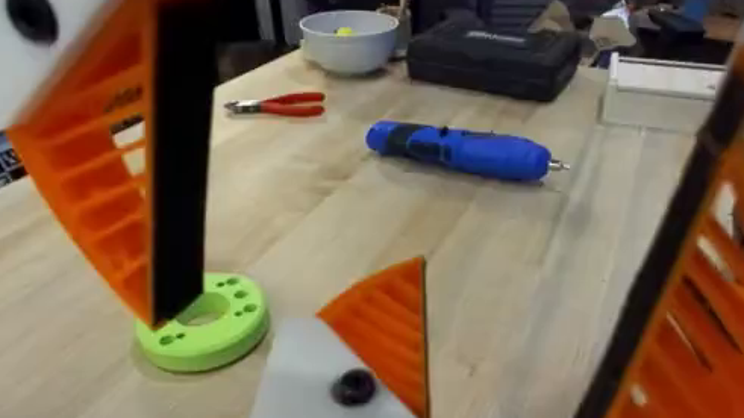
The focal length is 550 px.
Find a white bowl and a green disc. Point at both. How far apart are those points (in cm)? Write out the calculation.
White bowl: at (355, 53), depth ≈ 81.6 cm
Green disc: at (214, 333), depth ≈ 37.5 cm
Gap across the image ≈ 35.6 cm
Depth gap = 81.6 - 37.5 = 44.1 cm
Straight-line distance = √(gap across the image² + depth gap²) = √(35.6² + 44.1²) = 56.7 cm
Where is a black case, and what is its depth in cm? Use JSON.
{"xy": [520, 67], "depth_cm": 76.4}
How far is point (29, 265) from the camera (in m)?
0.47
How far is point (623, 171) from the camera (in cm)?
61.6
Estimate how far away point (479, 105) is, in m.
0.78
